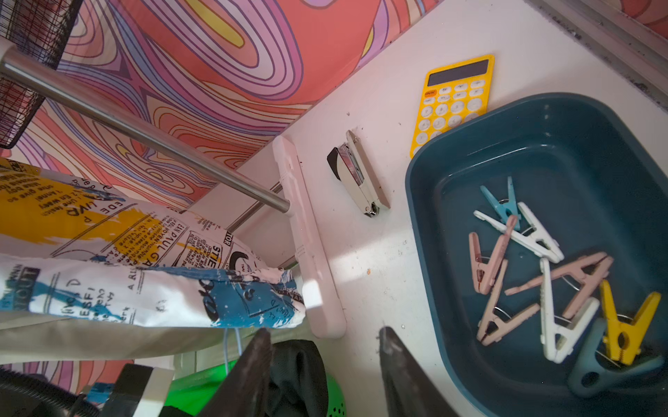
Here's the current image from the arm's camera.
1. A speaker who always confuses left and right asks for 'the right one' of the stapler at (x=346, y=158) and the yellow calculator in this picture. Which do they actually want, the stapler or the yellow calculator?
the stapler
2. In a left-right mirrored copy of the photo, which side of the stapler is the pink clothespin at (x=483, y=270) on, right or left?
left
3. In the camera view, is neither 'the gripper is right of the yellow calculator' nor 'the yellow calculator is left of the gripper' false?
no
4. If someone accidentally deleted half the image and the pink clothespin survived, which half went, right or left?
left
5. Suppose one were moved onto the camera's line of sight to the other, both keeping their distances. Which of the stapler or the pink clothespin would do the blocking?
the pink clothespin
